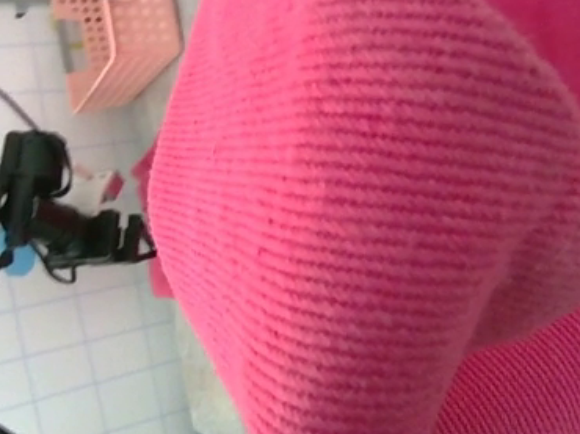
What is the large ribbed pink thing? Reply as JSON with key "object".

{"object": "knitted fabric"}

Give me the depth of the surface at (518, 224). Measure in cm.

7.2

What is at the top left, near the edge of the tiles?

A peach plastic basket

What's the z-distance of the surface at (140, 65) from the camera? Measure in cm.

71.9

Depth of the spot at (386, 151) from the viewer? Measure in cm.

6.8

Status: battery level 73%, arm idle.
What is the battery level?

The battery level is 73%.

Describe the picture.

A close view of bright pink ribbed cloth fills most of the picture, with a peach basket and a blurry black device against white tiles on the left.

What's farther from the viewpoint: the surface at (248, 166) or the surface at (96, 30)?

surface at (96, 30)

